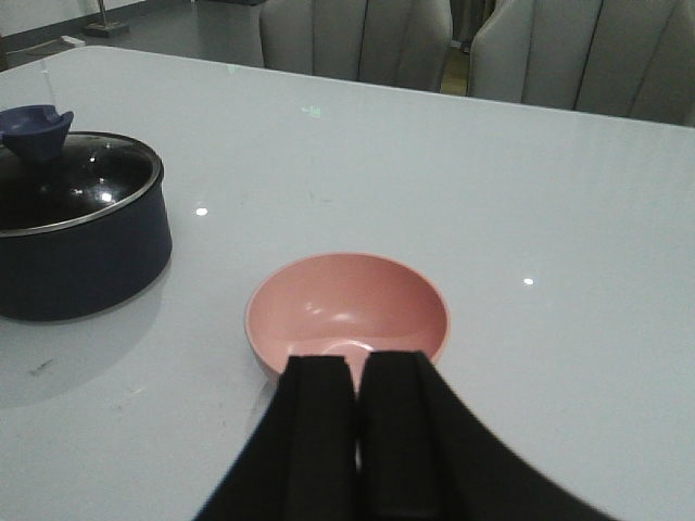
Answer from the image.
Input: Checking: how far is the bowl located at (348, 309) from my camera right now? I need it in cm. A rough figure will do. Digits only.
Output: 41
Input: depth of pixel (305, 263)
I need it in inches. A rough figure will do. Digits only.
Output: 16
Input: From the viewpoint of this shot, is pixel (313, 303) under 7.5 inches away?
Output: Nope.
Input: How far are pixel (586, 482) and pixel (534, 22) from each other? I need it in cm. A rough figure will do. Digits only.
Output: 100
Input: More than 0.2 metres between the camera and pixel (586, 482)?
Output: Yep.
